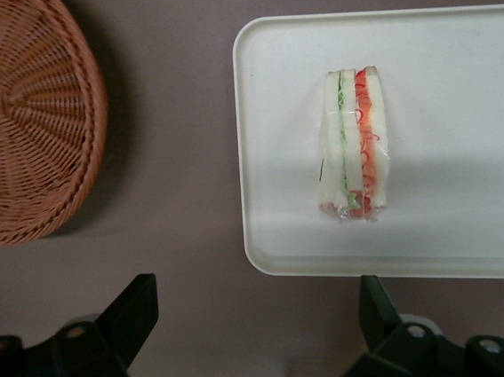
How much reach is still needed along the approach axis to get level with the sandwich? -> 4.8 inches
How far would the fingers have to move in a straight line to touch the reddish-brown wicker basket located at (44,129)? -> 12.9 inches
Give the two-axis move, ignoring depth, that centers the gripper on the sandwich. -> Right 2.7 inches, up 2.0 inches
The cream-white tray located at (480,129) — how much sideways and how much up or down to line up? -> Right 7.9 inches, up 2.4 inches
How far should I advance the hand so its fingertips are level with the cream-white tray? -> 7.1 inches
